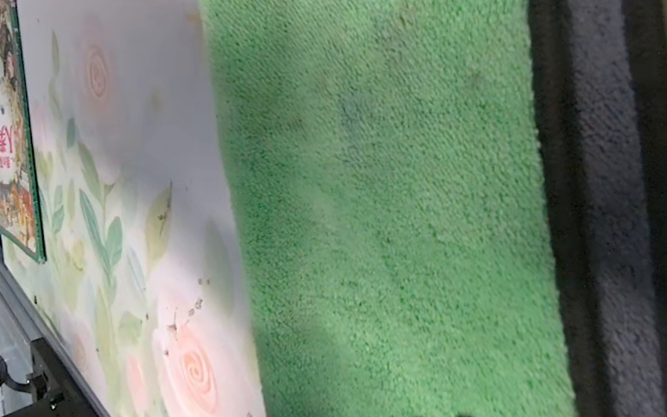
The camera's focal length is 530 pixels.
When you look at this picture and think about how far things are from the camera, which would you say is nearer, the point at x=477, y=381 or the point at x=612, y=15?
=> point at x=612, y=15
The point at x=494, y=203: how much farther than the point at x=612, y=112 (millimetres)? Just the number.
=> 25
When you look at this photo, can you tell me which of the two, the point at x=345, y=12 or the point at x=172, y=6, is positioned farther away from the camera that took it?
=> point at x=172, y=6
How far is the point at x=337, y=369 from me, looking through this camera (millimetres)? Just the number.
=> 192
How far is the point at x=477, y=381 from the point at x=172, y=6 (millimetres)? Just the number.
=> 212
